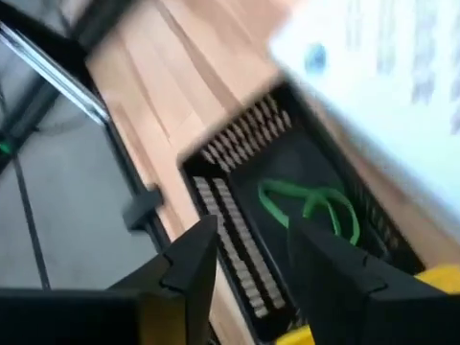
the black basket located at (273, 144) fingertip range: 18 cm
